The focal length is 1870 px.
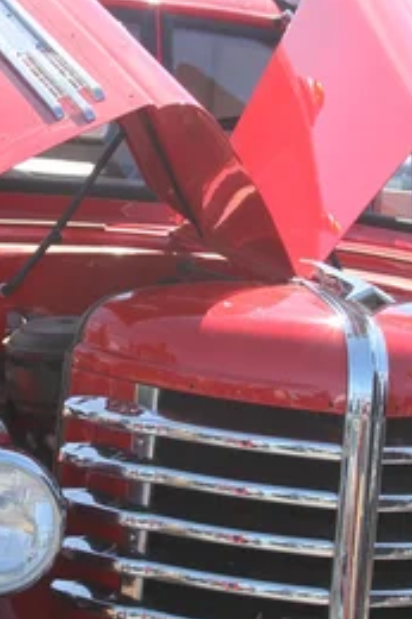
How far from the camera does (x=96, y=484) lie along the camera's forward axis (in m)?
3.49

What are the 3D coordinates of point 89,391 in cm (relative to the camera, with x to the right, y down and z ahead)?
(-22, 15, 353)

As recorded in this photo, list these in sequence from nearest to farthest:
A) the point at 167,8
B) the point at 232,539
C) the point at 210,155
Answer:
the point at 232,539 < the point at 210,155 < the point at 167,8

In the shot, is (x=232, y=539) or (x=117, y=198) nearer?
(x=232, y=539)

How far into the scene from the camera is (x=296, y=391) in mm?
3298

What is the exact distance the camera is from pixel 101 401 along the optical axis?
11.4 feet

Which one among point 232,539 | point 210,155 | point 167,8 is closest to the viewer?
point 232,539

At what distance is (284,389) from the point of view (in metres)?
3.30

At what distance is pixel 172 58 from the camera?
4.89 meters

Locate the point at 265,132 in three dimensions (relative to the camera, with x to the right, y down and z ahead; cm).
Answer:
(13, -38, 403)

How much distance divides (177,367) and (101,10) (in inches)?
36.1

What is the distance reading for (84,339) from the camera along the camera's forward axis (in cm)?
360

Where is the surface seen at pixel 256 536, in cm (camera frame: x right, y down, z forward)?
(9, 40, 328)

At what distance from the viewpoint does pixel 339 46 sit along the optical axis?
4.21 m

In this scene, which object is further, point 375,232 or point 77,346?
point 375,232

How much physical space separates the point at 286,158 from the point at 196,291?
0.42 m

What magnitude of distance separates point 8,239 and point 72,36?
769mm

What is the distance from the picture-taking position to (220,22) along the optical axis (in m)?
4.99

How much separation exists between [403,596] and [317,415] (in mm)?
371

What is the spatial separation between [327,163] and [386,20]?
1.84ft

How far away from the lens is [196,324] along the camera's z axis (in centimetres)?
343

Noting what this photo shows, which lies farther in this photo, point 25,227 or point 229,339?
point 25,227

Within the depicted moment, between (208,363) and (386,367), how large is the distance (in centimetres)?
32
